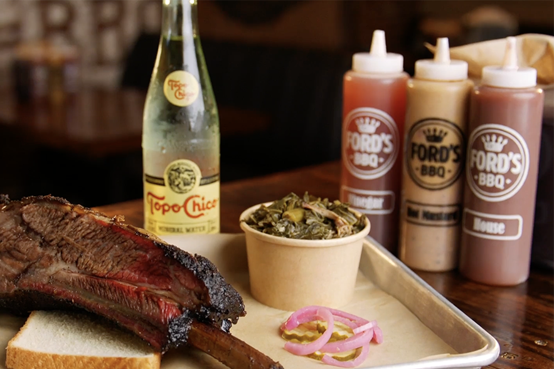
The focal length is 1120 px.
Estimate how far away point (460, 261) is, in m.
0.940
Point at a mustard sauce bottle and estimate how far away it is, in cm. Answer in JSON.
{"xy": [434, 161], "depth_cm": 92.8}
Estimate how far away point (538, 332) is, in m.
0.833
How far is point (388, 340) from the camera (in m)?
0.804
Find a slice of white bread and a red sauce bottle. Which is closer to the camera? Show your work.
Slice of white bread: at (79, 349), depth: about 74.9 cm
Red sauce bottle: at (502, 173), depth: about 88.6 cm
Comparison: 74.9 < 88.6
Closer: slice of white bread
